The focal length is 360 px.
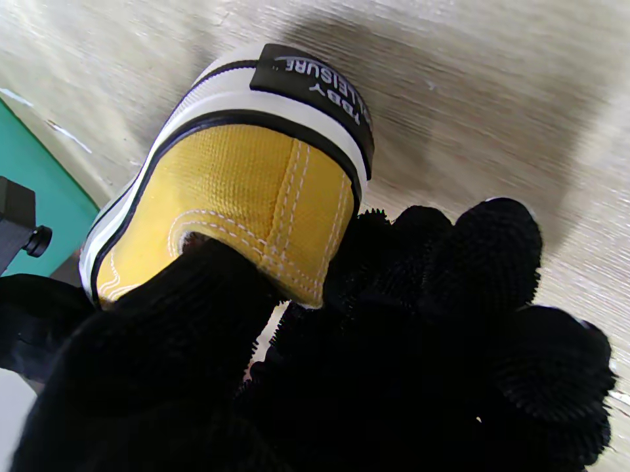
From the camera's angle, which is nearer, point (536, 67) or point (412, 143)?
point (536, 67)

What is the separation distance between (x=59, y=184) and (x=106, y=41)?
27.0cm

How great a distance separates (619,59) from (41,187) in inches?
17.63

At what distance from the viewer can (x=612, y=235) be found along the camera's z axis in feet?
0.319

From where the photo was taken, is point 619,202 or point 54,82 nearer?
point 619,202

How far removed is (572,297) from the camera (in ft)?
0.391

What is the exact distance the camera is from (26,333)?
20.6 cm

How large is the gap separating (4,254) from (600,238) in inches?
10.34

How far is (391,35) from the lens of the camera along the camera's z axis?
0.094 meters

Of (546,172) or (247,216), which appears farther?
(546,172)

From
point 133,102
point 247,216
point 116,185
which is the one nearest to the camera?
point 247,216

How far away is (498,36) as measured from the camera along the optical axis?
81 mm

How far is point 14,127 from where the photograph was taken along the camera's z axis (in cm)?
34.2

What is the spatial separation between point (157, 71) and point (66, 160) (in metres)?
0.271

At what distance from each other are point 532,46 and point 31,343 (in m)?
0.272

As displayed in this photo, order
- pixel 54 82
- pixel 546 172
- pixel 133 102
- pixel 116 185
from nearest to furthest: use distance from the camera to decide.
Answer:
1. pixel 546 172
2. pixel 133 102
3. pixel 54 82
4. pixel 116 185

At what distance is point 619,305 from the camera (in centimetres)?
11.1

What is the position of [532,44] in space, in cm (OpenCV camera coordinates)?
(4.6, -4.1, 7.9)

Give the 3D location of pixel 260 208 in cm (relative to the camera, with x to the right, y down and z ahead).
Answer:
(-1.1, -0.6, 7.5)

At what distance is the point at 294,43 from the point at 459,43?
1.95 inches

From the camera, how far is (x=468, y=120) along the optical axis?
98 mm

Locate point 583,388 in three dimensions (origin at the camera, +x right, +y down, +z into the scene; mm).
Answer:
(57, 32, 75)

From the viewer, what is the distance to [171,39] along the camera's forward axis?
142 millimetres
